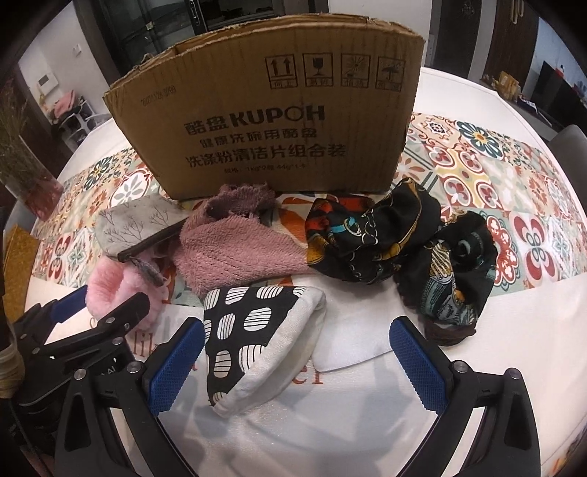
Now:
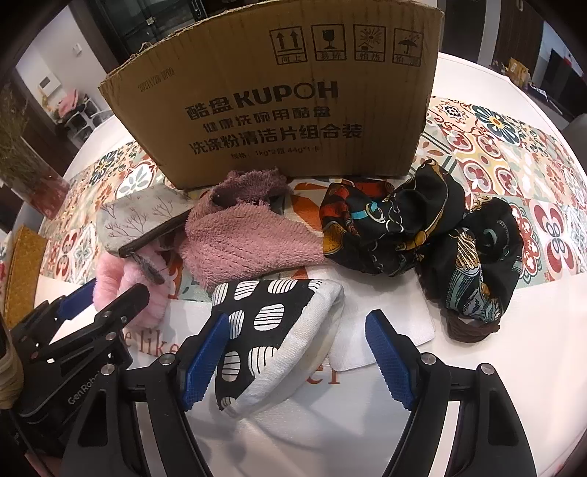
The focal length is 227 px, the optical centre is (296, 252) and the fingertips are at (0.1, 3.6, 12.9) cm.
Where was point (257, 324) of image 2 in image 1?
[247, 325]
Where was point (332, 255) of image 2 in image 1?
[315, 265]
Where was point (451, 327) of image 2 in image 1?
[427, 332]
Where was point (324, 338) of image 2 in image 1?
[308, 341]
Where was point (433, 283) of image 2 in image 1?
[409, 290]
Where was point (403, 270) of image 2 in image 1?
[380, 279]
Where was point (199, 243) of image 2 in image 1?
[193, 252]
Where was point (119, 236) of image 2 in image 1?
[118, 242]
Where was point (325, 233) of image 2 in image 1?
[309, 244]
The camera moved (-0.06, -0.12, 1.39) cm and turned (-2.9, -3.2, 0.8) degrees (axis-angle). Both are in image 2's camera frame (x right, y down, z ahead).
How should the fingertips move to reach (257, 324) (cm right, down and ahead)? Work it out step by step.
Match in image 1: (247, 325)
Lens distortion: too large to triangulate
Depth ≈ 10.6 cm
Right of the camera ≈ -1.9 cm
Down from the camera ≈ 3.5 cm
Offset = (right, down, depth) - fingertips = (-1.9, 3.5, 10.6) - (0.1, 3.6, 12.9) = (-2.0, -0.1, -2.3) cm
Between the fingers? maybe
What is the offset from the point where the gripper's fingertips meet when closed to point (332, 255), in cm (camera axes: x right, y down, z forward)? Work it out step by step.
Match in image 1: (315, 265)
Lens distortion: small
With the camera's turn undone = (315, 265) rotated by (2.9, 3.2, -0.8) degrees = (328, 253)
Parallax in x = 328 - 332 = -4 px, too small to triangulate
Depth ≈ 14.1 cm
Right of the camera = (x - centre x) * depth / focal length = (332 - 296) * 14.1 / 227 = 2.2 cm
Down from the camera = (y - centre y) * depth / focal length = (255 - 252) * 14.1 / 227 = 0.2 cm
Offset = (right, down, depth) - fingertips = (2.2, 0.2, 14.1) - (0.1, 3.6, 12.9) = (2.1, -3.4, 1.2) cm
Between the fingers? no
